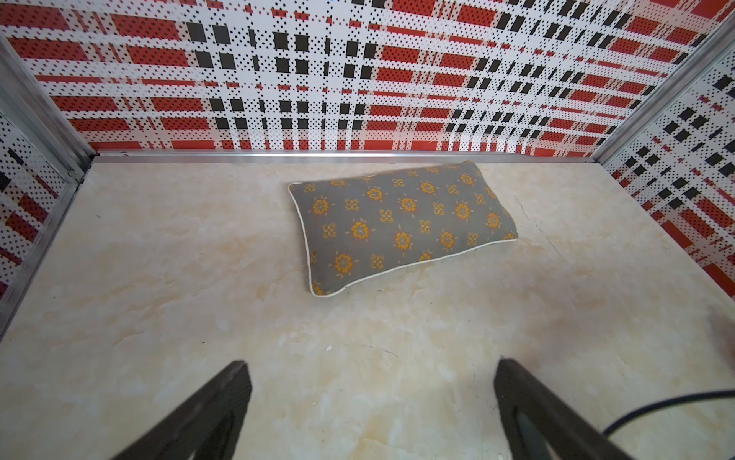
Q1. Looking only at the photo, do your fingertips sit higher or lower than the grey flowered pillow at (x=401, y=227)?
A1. lower

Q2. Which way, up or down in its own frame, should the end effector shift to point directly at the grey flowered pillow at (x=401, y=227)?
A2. down

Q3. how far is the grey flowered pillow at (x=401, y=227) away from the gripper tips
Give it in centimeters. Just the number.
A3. 28.5

